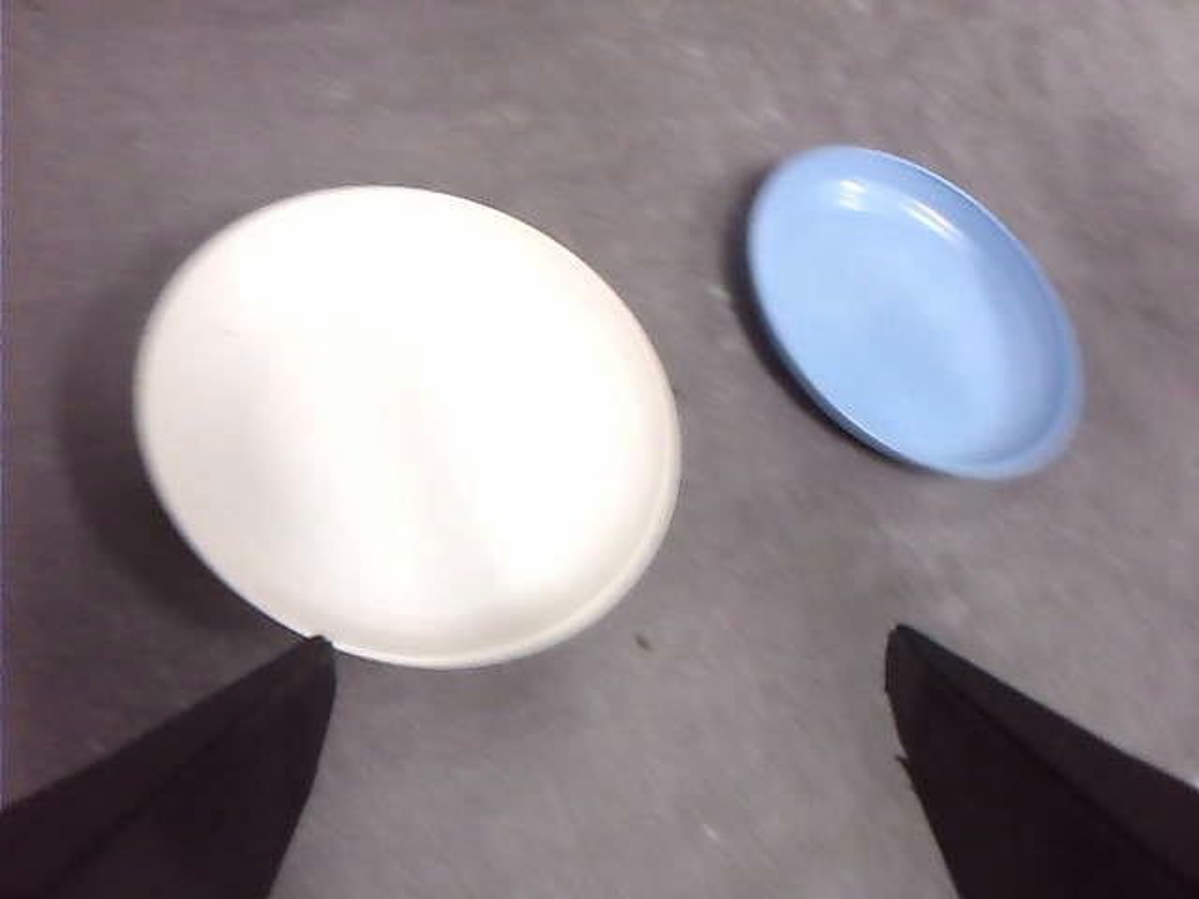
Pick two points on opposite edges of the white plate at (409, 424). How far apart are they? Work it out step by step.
Actual size ≈ 20.9 cm
Edges: (148, 322), (667, 529)
Size in pixels = √((667 − 148)² + (529 − 322)²) = 559 px
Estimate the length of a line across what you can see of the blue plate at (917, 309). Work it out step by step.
Actual size ≈ 21.0 cm
Edges: (769, 174), (1053, 458)
Size in pixels = √((1053 − 769)² + (458 − 174)²) = 402 px
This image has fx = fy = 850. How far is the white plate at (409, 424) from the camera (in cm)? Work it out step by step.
Distance = focal length × actual size / size in pixels = 850 × 20.9 / 559 = 31.8 cm
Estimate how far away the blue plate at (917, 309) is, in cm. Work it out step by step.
Distance = focal length × actual size / size in pixels = 850 × 21.0 / 402 = 44.4 cm
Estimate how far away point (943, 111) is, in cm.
58.8
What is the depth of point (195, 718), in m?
0.096
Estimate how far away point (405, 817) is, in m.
0.290
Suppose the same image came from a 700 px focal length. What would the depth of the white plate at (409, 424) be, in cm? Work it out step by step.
Distance = focal length × actual size / size in pixels = 700 × 20.9 / 559 = 26.2 cm
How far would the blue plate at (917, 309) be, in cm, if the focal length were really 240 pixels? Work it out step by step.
Distance = focal length × actual size / size in pixels = 240 × 21.0 / 402 = 12.5 cm
